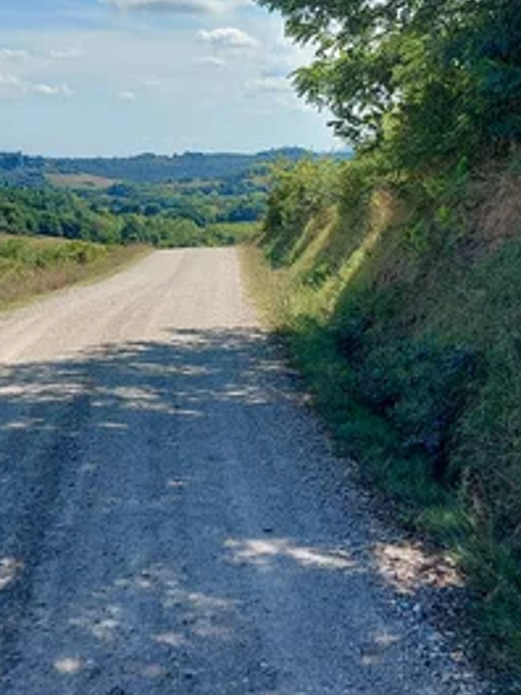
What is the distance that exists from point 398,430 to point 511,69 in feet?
12.3

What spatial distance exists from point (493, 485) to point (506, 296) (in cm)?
234

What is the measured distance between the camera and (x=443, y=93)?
1006cm

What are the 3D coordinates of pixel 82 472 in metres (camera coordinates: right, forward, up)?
(-1.51, 7.05, -1.02)

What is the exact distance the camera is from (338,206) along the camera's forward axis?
24.0 meters

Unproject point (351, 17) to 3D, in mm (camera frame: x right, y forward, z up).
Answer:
(1315, 11541, 4779)

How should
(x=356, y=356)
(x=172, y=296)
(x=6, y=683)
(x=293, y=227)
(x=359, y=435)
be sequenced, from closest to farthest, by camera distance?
(x=6, y=683) → (x=359, y=435) → (x=356, y=356) → (x=172, y=296) → (x=293, y=227)

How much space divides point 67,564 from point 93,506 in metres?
1.01

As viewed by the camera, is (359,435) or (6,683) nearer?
(6,683)

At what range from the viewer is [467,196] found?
10500 millimetres

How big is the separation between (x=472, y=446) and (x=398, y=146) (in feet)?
17.0

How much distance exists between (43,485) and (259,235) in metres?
37.7

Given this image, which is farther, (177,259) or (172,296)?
(177,259)

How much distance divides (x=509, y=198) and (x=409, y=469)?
3934 millimetres

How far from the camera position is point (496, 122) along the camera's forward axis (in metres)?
9.38

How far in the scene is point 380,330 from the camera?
37.7ft

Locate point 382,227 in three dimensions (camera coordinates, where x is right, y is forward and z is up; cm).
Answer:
(229, 1583, 233)

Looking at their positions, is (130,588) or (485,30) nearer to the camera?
(130,588)

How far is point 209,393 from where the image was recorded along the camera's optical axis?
10213 mm

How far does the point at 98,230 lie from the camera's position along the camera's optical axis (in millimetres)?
73512

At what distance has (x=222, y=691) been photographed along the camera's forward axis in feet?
13.5

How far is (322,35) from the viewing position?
12.5 m

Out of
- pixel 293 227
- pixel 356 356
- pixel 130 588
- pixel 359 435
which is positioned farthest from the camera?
pixel 293 227
